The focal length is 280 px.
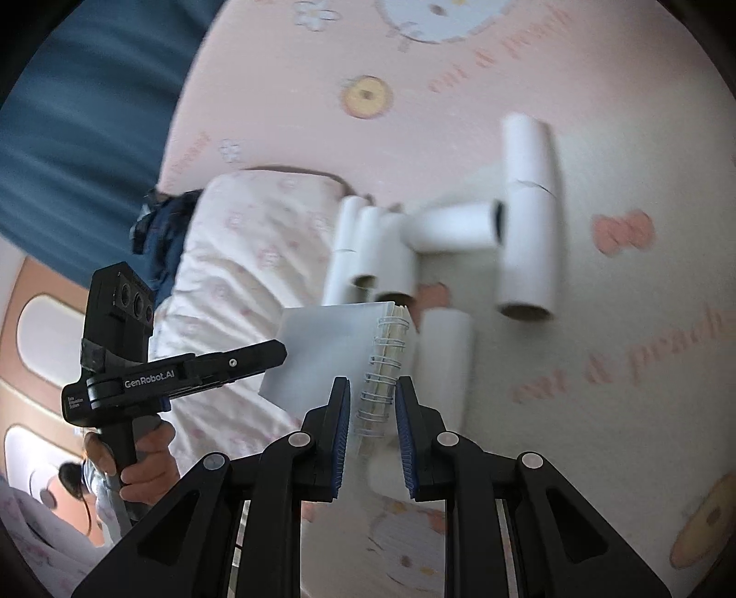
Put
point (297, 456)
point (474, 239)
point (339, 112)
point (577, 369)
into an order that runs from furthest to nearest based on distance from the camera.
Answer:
point (339, 112) > point (474, 239) > point (577, 369) > point (297, 456)

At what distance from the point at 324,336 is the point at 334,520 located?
214mm

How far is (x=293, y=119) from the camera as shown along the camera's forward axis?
352mm

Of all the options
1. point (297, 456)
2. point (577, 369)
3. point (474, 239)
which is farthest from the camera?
point (474, 239)

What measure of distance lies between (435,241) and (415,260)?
1.40 inches

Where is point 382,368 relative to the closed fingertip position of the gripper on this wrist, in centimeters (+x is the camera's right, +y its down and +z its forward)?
(0.6, -0.5, 1.6)

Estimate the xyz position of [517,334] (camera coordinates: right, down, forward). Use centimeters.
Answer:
(11.3, 1.9, 19.3)

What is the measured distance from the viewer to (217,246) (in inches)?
16.02

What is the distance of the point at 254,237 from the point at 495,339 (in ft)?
1.15

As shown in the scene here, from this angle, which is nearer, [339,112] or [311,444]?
[311,444]

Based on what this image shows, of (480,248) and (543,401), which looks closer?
(543,401)

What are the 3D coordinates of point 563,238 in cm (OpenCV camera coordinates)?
(15.7, -5.6, 18.2)

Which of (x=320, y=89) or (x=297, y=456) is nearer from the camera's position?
(x=297, y=456)

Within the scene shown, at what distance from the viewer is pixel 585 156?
0.569 ft

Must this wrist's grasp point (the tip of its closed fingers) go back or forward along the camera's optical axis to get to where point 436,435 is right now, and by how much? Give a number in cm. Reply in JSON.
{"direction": "back", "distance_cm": 5.1}

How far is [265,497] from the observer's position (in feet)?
0.17

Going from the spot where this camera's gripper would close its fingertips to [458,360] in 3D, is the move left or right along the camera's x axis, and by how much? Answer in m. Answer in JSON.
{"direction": "right", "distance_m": 0.066}

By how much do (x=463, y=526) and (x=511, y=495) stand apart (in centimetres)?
2.6

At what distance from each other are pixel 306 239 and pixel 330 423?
0.34 meters

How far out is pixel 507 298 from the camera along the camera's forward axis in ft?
0.57

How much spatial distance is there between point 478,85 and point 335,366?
1.137 ft

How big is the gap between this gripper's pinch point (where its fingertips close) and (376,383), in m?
0.01

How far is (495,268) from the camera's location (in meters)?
0.23

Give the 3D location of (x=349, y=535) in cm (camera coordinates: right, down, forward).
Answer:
(-1.9, 23.0, 21.9)

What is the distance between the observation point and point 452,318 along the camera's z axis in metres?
0.21

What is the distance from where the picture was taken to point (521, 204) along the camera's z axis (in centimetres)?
18.3

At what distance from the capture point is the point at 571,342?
158 mm
